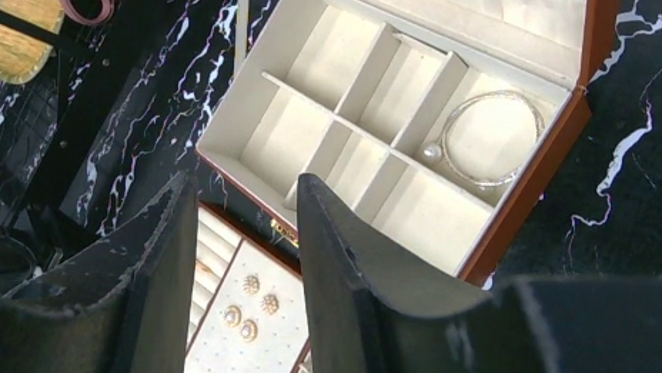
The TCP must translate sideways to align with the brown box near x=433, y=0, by 12.4 centimeters right.
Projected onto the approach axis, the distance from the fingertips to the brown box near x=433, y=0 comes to 21.7 centimeters.
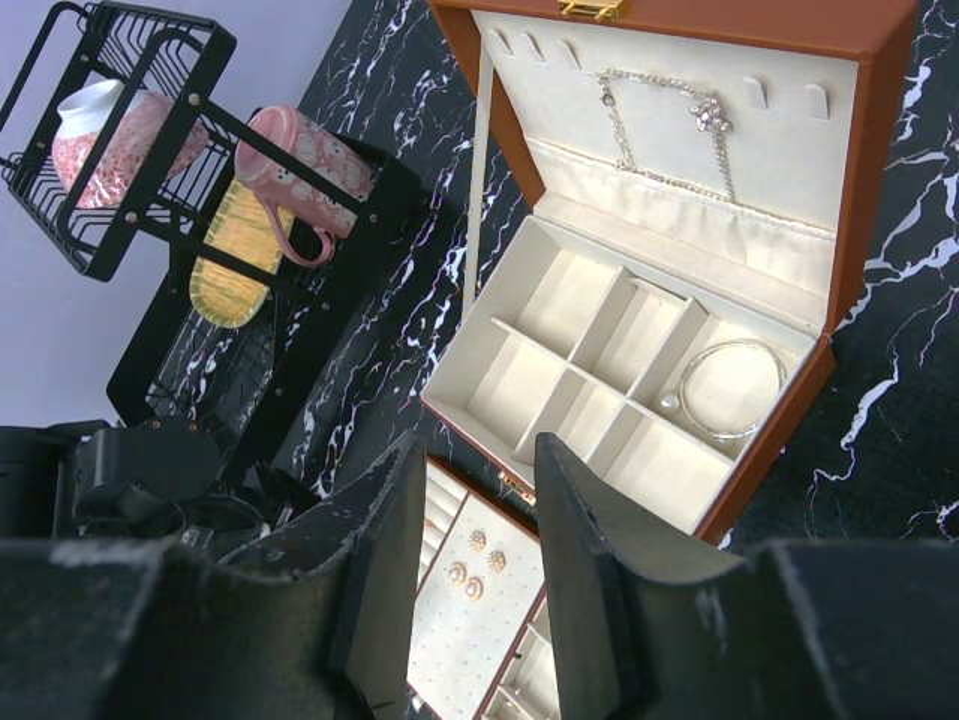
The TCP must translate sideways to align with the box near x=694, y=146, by 10.8 centimeters right.
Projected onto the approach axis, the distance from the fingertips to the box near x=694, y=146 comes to 19.3 centimeters.
